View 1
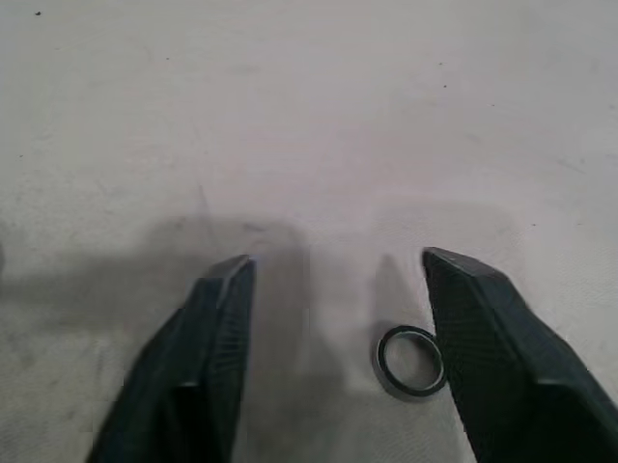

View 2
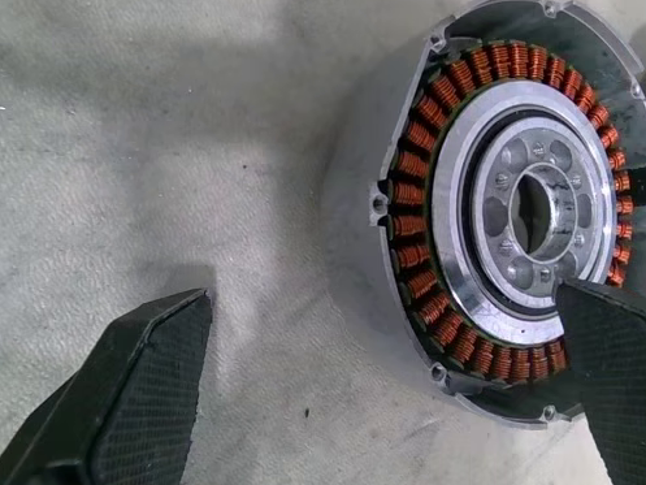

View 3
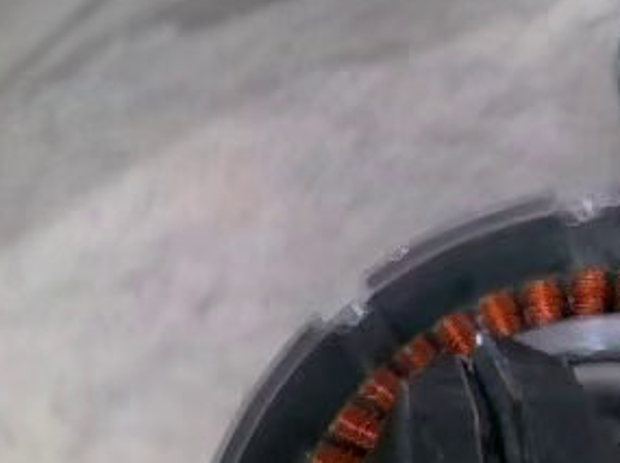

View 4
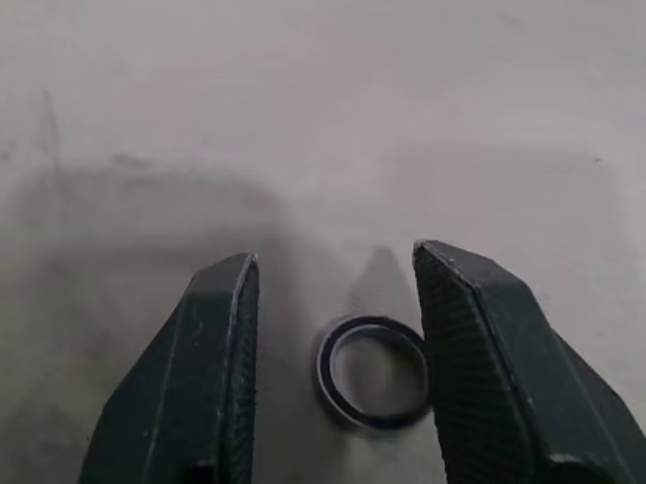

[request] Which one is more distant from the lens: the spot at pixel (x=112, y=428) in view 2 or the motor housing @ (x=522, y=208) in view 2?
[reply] the motor housing @ (x=522, y=208) in view 2
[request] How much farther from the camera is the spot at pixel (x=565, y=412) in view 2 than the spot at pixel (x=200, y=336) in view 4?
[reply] 35 mm
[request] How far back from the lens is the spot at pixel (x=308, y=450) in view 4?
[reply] 96 mm
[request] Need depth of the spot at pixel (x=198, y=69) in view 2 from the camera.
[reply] 105 mm
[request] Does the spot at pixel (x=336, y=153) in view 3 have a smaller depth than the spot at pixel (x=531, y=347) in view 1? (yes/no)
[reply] no
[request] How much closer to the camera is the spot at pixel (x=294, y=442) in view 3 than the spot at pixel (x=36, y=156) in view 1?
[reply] 27 mm
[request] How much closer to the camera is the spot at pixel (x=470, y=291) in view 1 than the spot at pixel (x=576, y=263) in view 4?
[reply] 48 mm
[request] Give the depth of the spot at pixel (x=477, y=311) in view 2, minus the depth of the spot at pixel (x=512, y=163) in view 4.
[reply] -23 mm
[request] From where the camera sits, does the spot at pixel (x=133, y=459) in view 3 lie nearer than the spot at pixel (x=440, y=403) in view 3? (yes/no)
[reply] no
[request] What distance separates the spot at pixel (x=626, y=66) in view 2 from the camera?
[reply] 138 mm
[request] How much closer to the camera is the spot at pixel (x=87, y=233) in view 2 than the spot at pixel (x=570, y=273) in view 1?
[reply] 32 mm
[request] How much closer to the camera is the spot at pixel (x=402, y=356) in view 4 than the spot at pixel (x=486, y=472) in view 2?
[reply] 30 mm
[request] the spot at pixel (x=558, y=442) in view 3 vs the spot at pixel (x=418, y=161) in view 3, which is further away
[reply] the spot at pixel (x=418, y=161) in view 3
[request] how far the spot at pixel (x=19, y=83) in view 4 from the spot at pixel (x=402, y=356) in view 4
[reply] 99 mm
